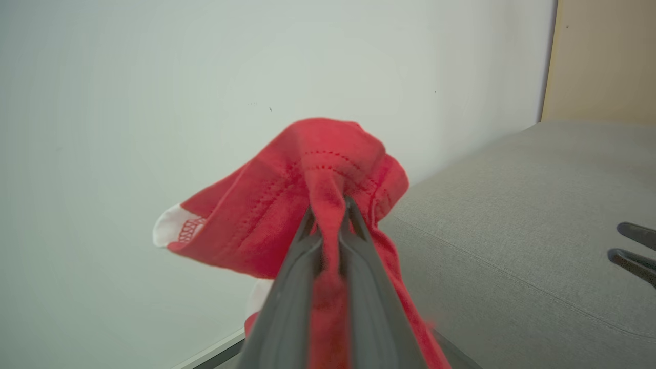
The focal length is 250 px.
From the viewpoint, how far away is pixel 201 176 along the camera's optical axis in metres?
0.509

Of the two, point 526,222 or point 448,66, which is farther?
point 448,66

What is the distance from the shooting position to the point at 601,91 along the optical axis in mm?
864

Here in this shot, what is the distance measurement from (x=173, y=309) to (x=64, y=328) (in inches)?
7.58

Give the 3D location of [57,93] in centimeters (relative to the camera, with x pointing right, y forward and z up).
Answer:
(-42.4, 35.7, 16.1)

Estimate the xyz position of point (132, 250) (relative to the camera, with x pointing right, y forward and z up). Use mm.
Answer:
(-390, 477, -109)

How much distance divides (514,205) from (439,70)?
508 mm

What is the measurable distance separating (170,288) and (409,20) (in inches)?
35.38

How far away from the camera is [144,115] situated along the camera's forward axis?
0.428m

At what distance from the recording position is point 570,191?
0.510 meters

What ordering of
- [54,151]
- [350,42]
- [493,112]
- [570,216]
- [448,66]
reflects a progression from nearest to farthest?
[54,151], [570,216], [350,42], [448,66], [493,112]

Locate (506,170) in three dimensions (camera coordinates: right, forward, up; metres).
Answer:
(0.464, 0.642, 0.068)

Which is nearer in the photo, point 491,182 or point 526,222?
point 526,222

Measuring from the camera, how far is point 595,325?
31.5 centimetres

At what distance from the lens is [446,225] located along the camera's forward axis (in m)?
0.510

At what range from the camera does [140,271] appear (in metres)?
0.497

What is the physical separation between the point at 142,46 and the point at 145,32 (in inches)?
0.98

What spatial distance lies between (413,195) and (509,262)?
0.259 metres

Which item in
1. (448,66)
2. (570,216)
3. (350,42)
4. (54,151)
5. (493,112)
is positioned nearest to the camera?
(54,151)

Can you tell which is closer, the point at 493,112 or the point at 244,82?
the point at 244,82

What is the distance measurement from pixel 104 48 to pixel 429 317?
780 mm

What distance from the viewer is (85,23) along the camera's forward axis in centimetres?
35.0

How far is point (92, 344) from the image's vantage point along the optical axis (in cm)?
48.2
